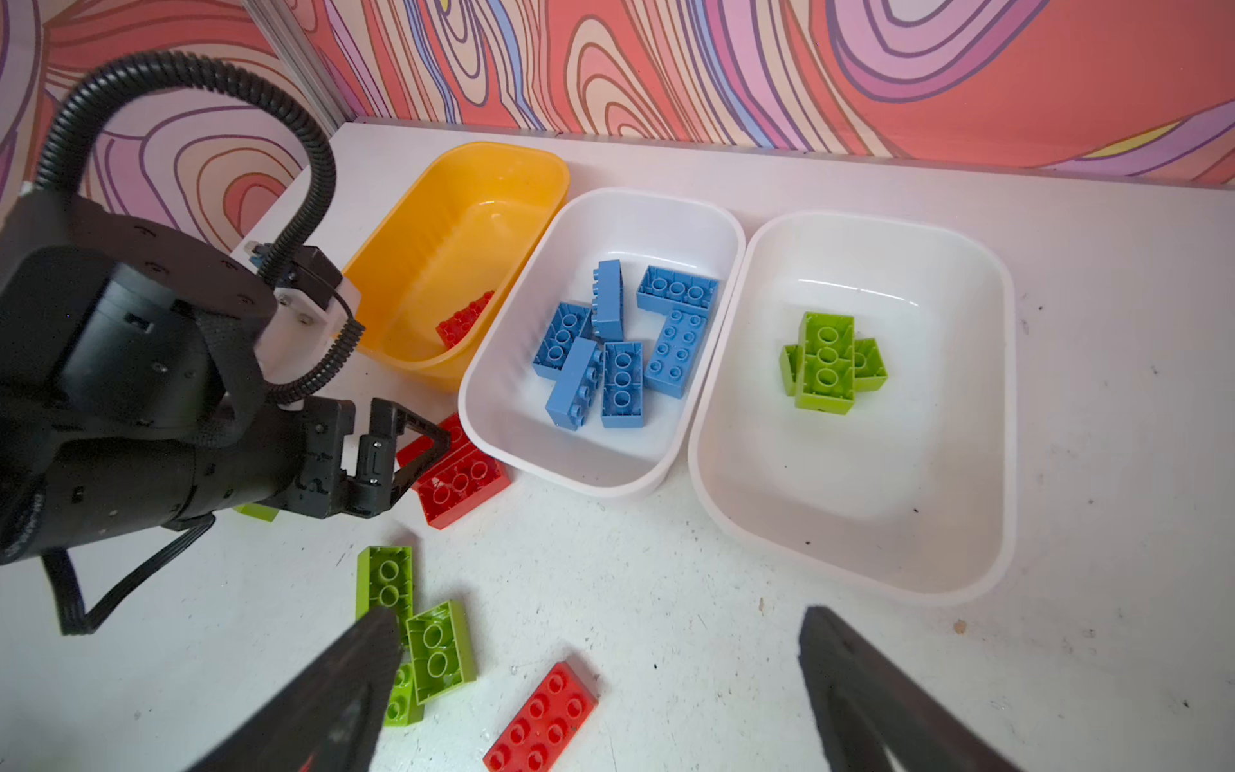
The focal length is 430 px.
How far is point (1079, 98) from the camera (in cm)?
36.7
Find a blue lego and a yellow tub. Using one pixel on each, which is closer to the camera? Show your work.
Blue lego: pixel (572, 317), depth: about 37.6 cm
Yellow tub: pixel (452, 245), depth: about 48.1 cm
Compare the depths: 37.6 < 48.1
Closer to the camera: blue lego
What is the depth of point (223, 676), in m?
0.32
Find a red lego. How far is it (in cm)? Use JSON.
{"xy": [534, 741], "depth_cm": 25.0}
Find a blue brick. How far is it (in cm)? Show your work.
Location: (666, 376)
Opposite edges: (661, 392), (688, 314)
Apparent size = sqrt((688 - 661)^2 + (392 - 314)^2) = 83 px
Actual size: about 6.7 cm
Depth = focal length * actual size / apparent size = 430 * 6.7 / 83 = 34.7 cm
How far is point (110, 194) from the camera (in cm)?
49.2
